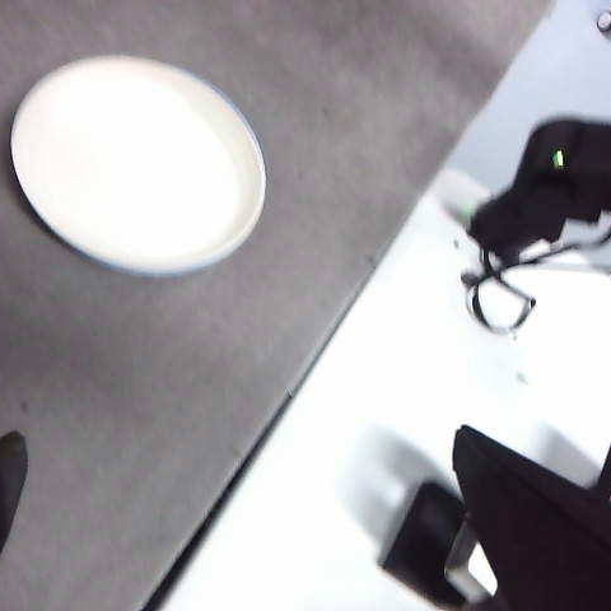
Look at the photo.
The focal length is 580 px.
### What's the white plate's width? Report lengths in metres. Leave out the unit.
0.206

